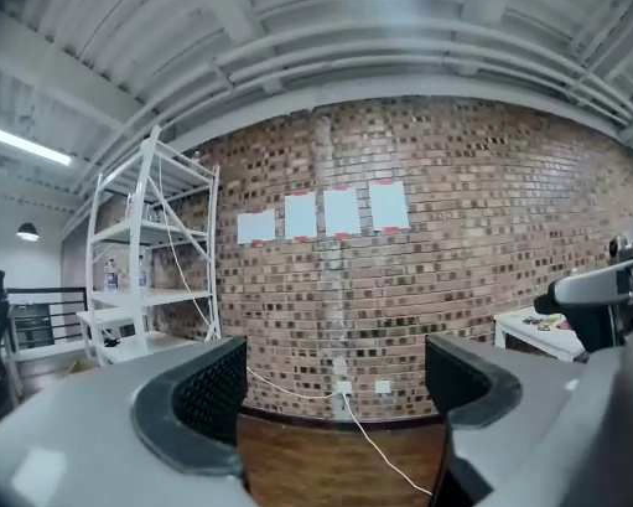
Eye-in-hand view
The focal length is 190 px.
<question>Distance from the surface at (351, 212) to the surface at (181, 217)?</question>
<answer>147.5 cm</answer>
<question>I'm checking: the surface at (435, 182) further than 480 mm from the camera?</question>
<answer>yes</answer>
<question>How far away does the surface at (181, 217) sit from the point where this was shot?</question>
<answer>150.1 cm</answer>
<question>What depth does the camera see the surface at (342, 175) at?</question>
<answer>114.3 cm</answer>
